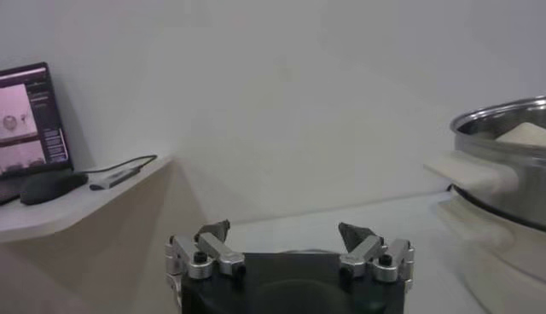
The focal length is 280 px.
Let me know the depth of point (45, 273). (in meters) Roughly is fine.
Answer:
Point (45, 273) is at a depth of 0.78 m.
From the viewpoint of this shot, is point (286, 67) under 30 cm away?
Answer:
no
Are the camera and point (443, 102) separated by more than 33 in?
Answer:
no
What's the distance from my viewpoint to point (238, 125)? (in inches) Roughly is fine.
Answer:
Point (238, 125) lies at roughly 25 in from the camera.
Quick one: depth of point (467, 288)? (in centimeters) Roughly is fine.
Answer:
Point (467, 288) is at a depth of 37 cm.
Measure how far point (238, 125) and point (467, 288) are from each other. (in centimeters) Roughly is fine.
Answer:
The Euclidean distance from point (238, 125) to point (467, 288) measures 50 cm.
